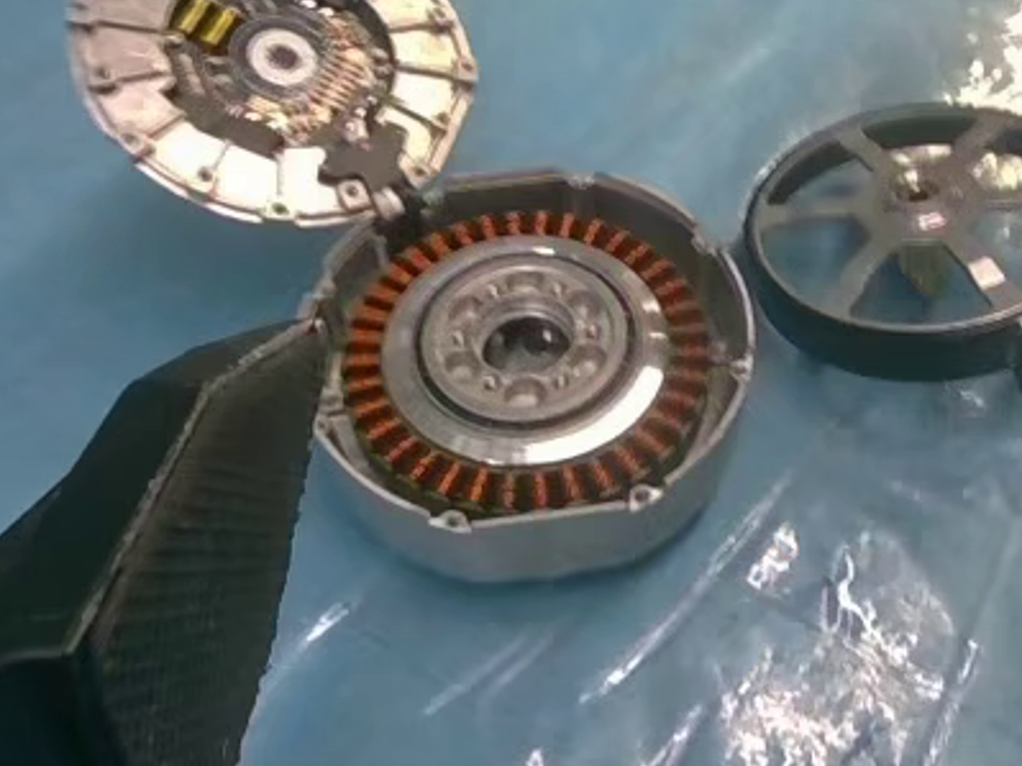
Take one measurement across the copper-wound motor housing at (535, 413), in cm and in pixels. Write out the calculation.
Real span: about 9.0 cm
Edges: (531, 172), (539, 577)
Span in the image = sqrt((539 - 531)^2 + (577 - 172)^2) = 405 px
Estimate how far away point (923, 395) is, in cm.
22.9
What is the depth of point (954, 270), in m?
0.227
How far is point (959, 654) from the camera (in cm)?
19.8
